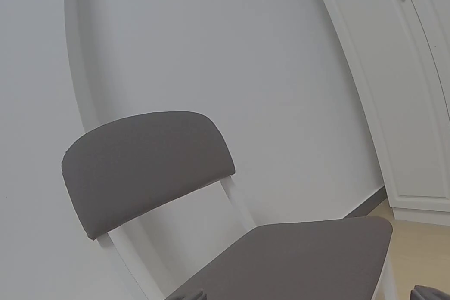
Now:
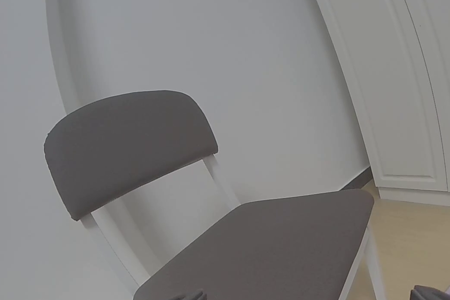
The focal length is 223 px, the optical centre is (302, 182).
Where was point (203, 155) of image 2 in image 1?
[221, 177]
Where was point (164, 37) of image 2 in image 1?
[183, 58]
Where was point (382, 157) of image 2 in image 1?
[397, 177]
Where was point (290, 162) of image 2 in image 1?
[305, 182]
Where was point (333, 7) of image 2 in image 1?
[348, 29]
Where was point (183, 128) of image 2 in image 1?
[202, 150]
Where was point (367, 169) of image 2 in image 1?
[381, 189]
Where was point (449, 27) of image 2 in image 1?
out of view
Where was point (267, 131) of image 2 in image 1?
[282, 152]
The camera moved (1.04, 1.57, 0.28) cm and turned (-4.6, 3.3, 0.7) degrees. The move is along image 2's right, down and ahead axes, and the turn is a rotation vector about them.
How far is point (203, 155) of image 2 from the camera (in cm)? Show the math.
In image 1: (221, 177)
Lens distortion: too large to triangulate
Estimated depth: about 53.7 cm
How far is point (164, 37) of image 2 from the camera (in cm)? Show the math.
In image 1: (183, 58)
Lens distortion: too large to triangulate
Estimated depth: about 68.7 cm
